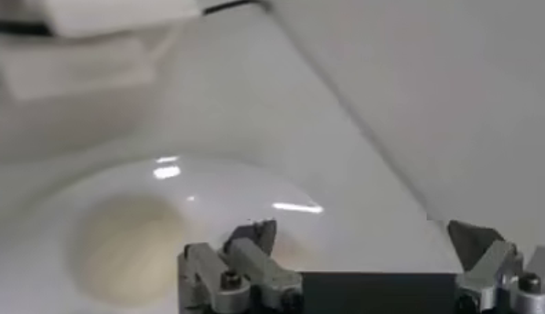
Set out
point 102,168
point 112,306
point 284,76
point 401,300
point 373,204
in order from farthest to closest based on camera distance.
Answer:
point 284,76
point 373,204
point 102,168
point 112,306
point 401,300

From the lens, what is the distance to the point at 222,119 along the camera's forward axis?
443 millimetres

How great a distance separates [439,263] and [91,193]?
0.316 metres

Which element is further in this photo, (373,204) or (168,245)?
(373,204)

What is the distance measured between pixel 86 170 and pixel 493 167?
1.223 ft

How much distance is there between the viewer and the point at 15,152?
1.207 feet

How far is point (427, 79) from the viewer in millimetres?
469

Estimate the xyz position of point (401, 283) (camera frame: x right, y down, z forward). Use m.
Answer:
(0.046, 0.045, 0.160)

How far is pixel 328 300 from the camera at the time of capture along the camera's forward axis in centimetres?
15.4

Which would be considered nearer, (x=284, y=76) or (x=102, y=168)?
(x=102, y=168)

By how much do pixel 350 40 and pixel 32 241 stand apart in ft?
1.231

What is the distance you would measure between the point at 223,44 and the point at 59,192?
0.752 feet

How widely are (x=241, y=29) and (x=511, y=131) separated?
1.007ft

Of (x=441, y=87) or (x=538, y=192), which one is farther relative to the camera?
(x=441, y=87)

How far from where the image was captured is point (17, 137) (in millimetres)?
374

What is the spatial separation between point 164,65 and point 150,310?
0.226m

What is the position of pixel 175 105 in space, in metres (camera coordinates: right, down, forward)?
(-0.087, -0.048, 0.434)

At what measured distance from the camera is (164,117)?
42.3 cm

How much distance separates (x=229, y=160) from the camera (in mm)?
416

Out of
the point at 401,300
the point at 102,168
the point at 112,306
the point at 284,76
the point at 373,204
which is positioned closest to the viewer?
the point at 401,300

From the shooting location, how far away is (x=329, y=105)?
49.9 cm

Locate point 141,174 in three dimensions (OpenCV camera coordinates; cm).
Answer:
(-9.9, 1.2, 37.3)

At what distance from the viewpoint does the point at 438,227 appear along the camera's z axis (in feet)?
1.511
